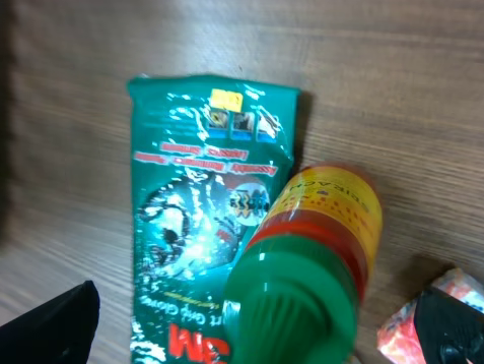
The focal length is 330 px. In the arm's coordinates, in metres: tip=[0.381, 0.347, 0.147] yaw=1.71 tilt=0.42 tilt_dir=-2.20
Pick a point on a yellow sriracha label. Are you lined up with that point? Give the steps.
Yellow sriracha label: pixel (326, 190)
Spot straight below the gripper: (271, 277)
Gap right in the image ≈ 0.012 m
Gap up in the image ≈ 0.022 m
Image right, in the arm's axes = (cos(yaw), sin(yaw)) = (cos(1.71), sin(1.71)) = (-0.139, 0.990)
Image up, in the arm's axes = (-sin(yaw), cos(yaw)) = (-0.990, -0.139)
Move = gap right * image right + gap up * image up = 0.012 * (-0.139, 0.990) + 0.022 * (-0.990, -0.139) = (-0.023, 0.009) m
Target = tip + move = (0.381, 0.347) + (-0.023, 0.009) = (0.358, 0.356) m
Distance to move = sqrt((-0.023)^2 + 0.009^2) = 0.025 m
Lined up (within 0.02 m)? 0.025 >= 0.02, so no
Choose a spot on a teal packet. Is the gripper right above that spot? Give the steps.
Teal packet: pixel (213, 121)
Spot straight below the gripper: (271, 277)
Gap right in the image ≈ -0.074 m
Gap up in the image ≈ 0.056 m
Image right, in the arm's axes = (cos(yaw), sin(yaw)) = (cos(1.71), sin(1.71)) = (-0.139, 0.990)
Image up, in the arm's axes = (-sin(yaw), cos(yaw)) = (-0.990, -0.139)
Move = gap right * image right + gap up * image up = -0.074 * (-0.139, 0.990) + 0.056 * (-0.990, -0.139) = (-0.045, -0.081) m
Target = tip + move = (0.381, 0.347) + (-0.045, -0.081) = (0.336, 0.266) m
Distance to move = sqrt((-0.045)^2 + (-0.081)^2) = 0.093 m
Lined up (within 0.02 m)? 0.093 >= 0.02, so no
